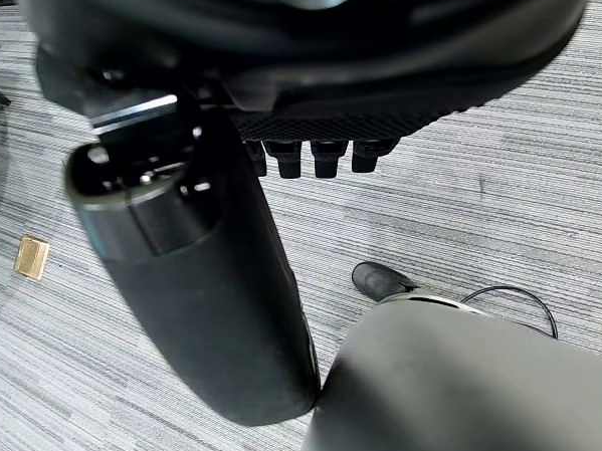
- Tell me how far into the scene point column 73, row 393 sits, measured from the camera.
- approx. 0.79 m
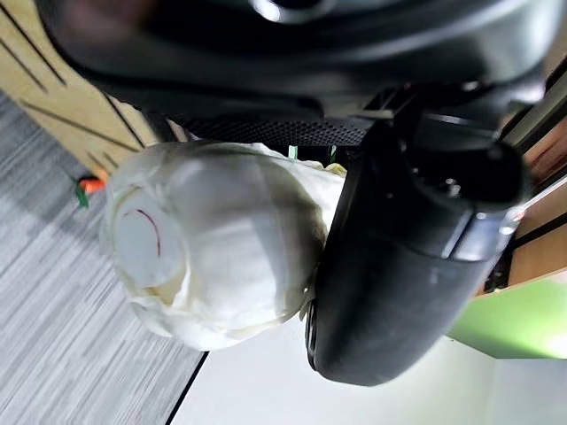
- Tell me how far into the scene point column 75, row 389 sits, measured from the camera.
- approx. 1.17 m
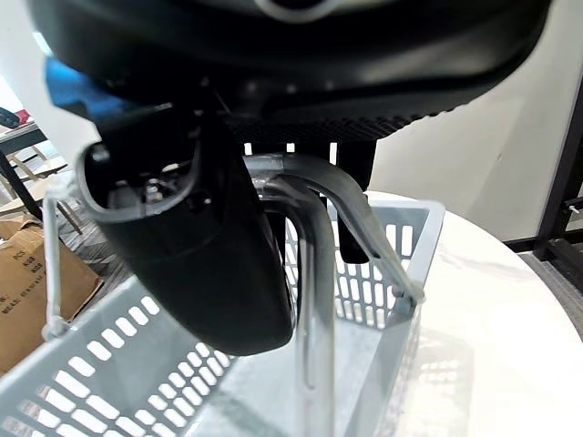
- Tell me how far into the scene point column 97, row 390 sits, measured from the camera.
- approx. 0.24 m
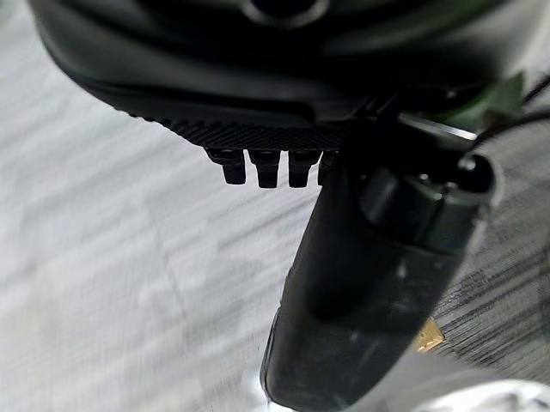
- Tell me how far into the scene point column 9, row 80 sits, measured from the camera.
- approx. 0.83 m
